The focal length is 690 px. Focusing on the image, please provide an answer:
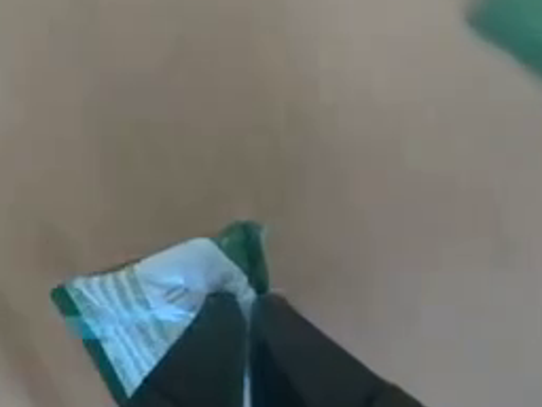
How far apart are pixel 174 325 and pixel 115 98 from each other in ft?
0.123

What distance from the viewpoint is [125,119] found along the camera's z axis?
10.5 centimetres

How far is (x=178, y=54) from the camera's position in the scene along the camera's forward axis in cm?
10.3

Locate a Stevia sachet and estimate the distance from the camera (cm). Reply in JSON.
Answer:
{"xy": [140, 316], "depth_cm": 11.0}

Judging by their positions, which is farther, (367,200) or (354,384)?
(367,200)

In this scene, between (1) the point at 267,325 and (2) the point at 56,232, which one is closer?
(1) the point at 267,325

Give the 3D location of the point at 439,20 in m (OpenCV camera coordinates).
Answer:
(0.024, -0.027, 0.105)

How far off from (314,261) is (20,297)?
0.162ft

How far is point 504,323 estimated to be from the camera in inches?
4.65

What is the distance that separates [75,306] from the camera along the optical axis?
110 mm

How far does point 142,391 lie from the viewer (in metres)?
0.068

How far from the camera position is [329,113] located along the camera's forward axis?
0.352 feet

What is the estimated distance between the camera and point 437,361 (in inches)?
4.68

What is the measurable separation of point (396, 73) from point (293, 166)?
21 mm

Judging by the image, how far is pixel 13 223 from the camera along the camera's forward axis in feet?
0.354

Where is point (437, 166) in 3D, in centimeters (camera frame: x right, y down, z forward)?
(2.5, -0.6, 11.1)

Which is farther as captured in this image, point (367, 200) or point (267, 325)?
point (367, 200)

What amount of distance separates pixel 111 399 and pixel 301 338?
0.050 metres
